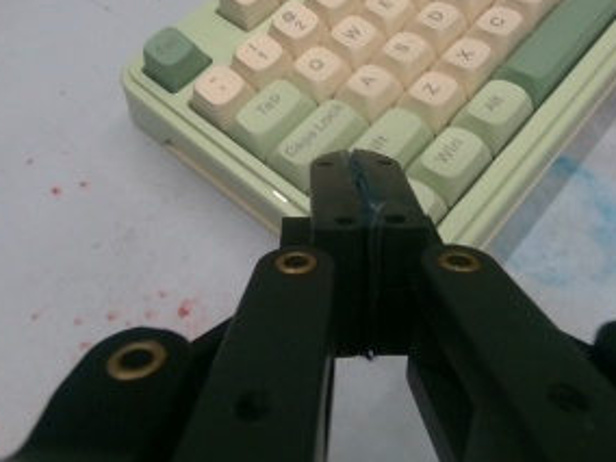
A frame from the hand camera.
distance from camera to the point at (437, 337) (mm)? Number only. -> 73
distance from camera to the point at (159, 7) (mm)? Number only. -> 242
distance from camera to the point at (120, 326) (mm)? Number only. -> 163
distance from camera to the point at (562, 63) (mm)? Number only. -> 151
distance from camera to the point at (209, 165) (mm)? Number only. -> 170
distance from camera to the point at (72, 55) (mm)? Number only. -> 236
